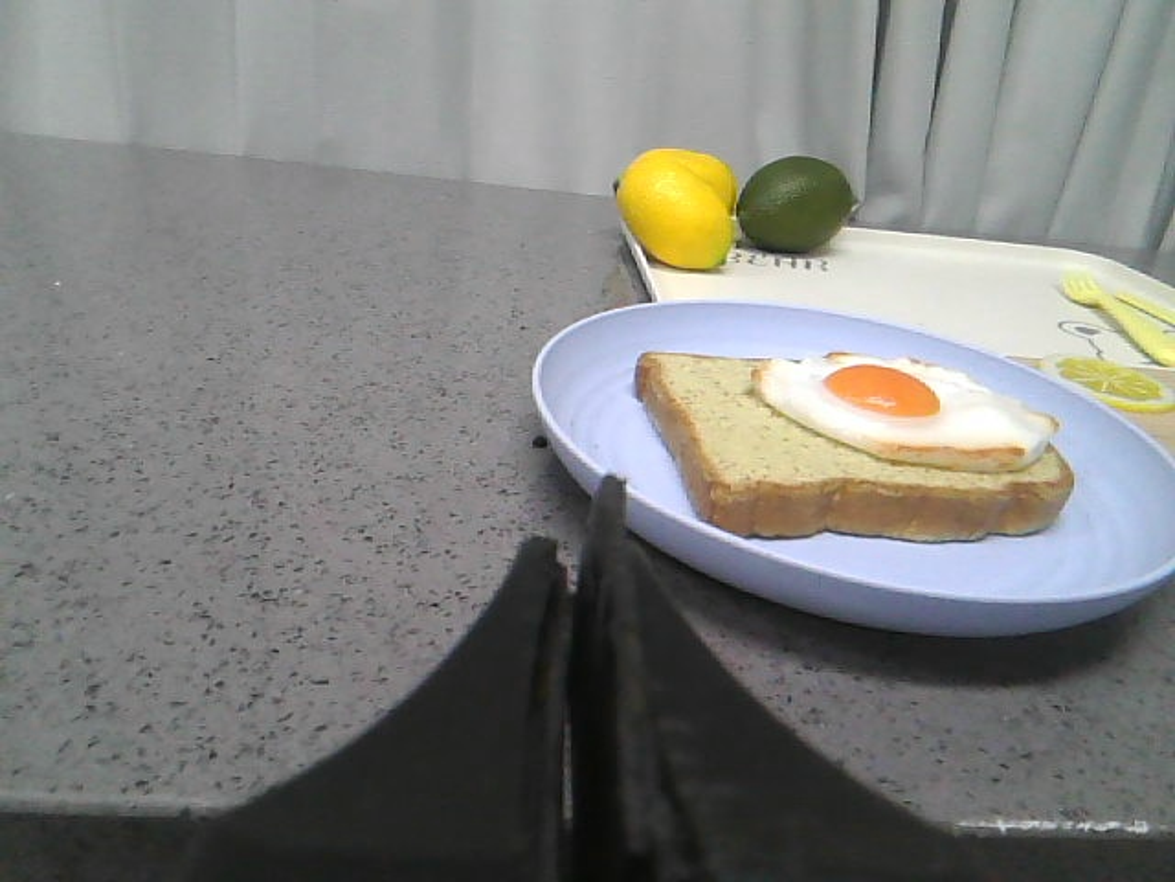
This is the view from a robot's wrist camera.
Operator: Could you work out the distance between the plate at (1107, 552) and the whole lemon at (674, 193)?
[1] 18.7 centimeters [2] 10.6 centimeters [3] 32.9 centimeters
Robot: 3
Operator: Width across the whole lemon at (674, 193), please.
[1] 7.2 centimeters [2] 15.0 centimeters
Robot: 1
